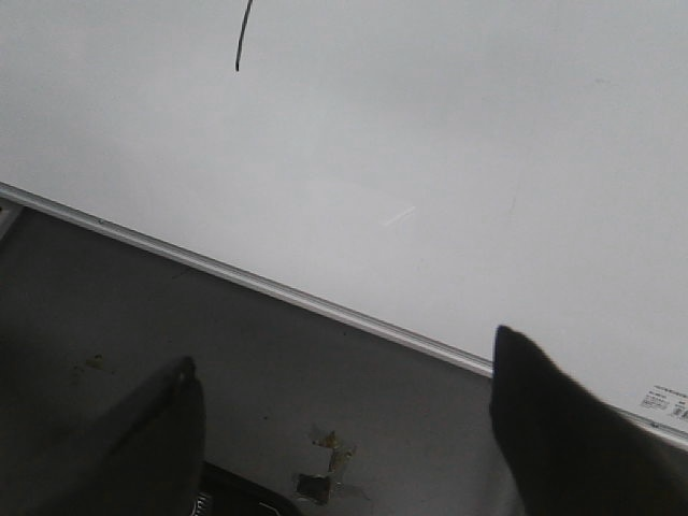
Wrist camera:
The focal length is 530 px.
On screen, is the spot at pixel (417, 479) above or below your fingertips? below
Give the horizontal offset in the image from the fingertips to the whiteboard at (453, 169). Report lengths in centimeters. 7.5 cm right
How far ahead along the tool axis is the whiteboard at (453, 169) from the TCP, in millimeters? 274 mm
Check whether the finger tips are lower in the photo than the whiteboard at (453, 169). yes
